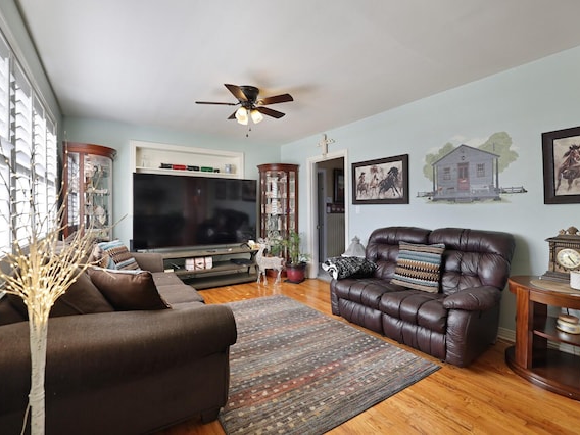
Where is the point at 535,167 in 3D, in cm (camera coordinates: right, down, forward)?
(220, -44, 253)

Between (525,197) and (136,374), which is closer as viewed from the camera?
(136,374)

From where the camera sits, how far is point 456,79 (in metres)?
2.86

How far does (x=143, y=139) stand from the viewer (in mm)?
4569

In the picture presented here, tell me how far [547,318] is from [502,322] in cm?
47

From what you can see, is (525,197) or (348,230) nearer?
(525,197)

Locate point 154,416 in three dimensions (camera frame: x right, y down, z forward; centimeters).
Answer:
(-66, 98, 145)

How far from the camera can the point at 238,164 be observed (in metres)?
5.47

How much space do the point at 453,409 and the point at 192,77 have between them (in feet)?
11.1

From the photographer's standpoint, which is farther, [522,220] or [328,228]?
[328,228]

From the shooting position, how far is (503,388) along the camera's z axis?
6.32 ft

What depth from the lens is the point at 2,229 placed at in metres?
1.64

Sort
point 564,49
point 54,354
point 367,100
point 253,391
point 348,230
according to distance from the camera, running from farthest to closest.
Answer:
point 348,230 → point 367,100 → point 564,49 → point 253,391 → point 54,354

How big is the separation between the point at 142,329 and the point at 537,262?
3.11m

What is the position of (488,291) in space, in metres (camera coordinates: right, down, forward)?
(1.59, 0.59, 2.28)

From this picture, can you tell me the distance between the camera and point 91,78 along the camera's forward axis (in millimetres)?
2916

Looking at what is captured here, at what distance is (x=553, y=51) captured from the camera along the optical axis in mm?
2349

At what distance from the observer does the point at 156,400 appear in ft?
4.77

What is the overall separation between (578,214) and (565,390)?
1354 mm

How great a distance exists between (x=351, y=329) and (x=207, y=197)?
3115 mm

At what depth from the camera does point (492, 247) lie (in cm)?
254

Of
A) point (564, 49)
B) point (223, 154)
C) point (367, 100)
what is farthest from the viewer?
point (223, 154)

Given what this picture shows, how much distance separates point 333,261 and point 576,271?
6.51 ft
